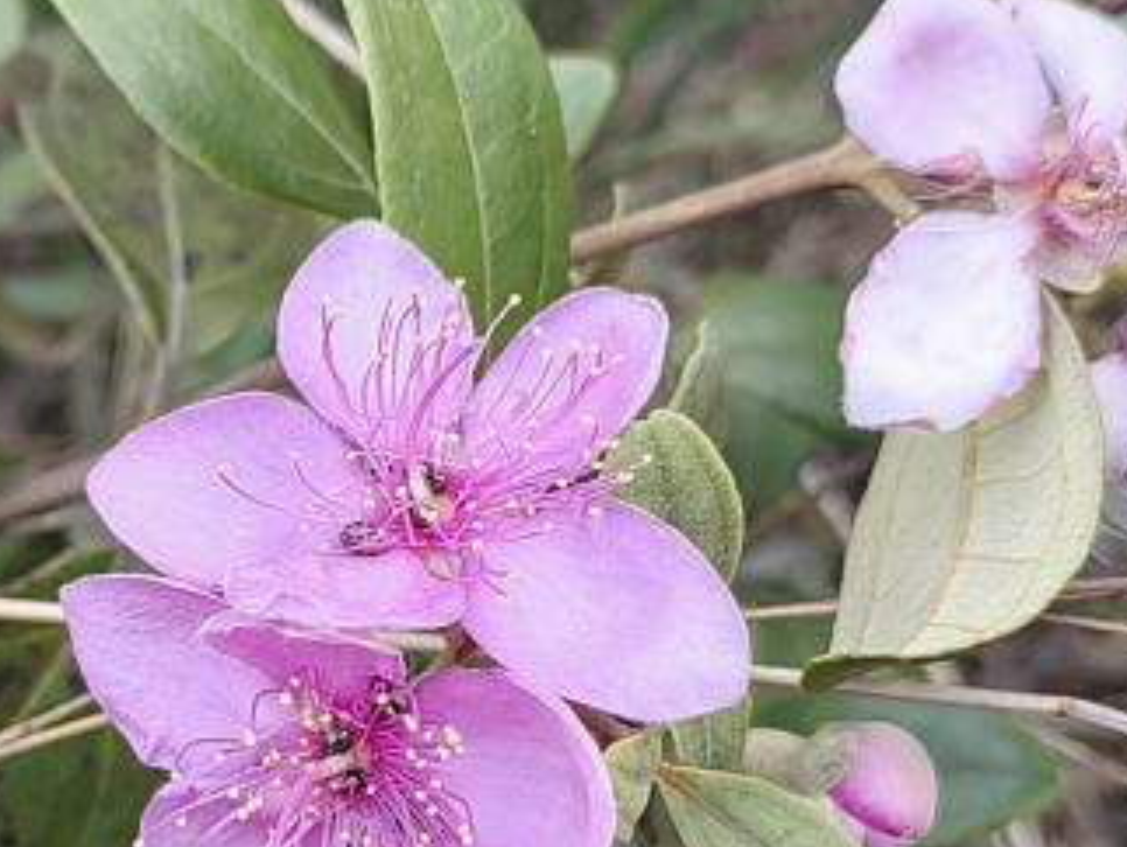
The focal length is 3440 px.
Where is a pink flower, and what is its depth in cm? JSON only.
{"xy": [442, 488], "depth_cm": 23.0}
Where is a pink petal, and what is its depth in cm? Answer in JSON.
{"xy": [610, 614], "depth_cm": 21.3}
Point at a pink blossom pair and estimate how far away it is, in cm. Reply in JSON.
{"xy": [376, 568], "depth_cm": 21.6}
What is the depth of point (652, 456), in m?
0.219
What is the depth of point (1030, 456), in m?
0.218
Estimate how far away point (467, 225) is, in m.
0.235
